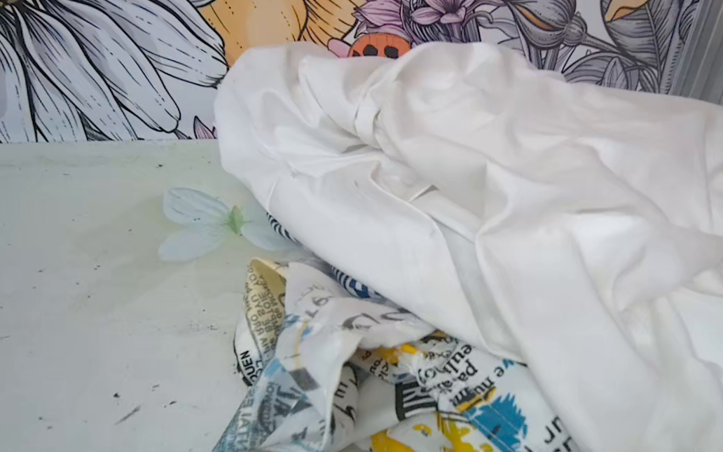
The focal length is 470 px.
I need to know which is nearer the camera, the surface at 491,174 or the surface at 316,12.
surface at 491,174
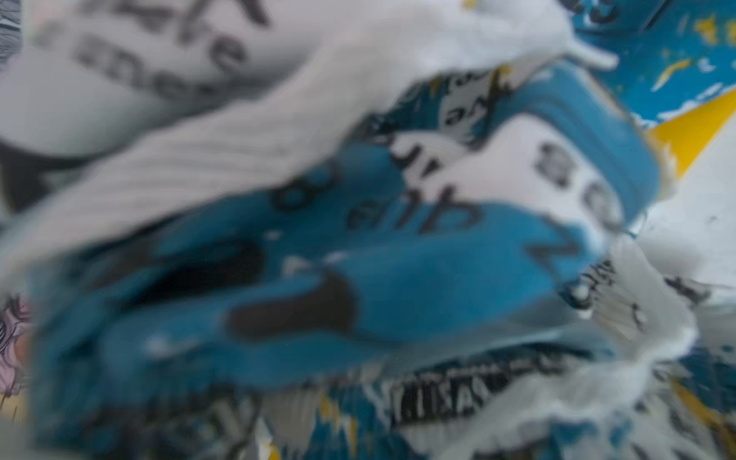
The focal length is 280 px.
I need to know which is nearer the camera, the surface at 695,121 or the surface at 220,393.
surface at 220,393
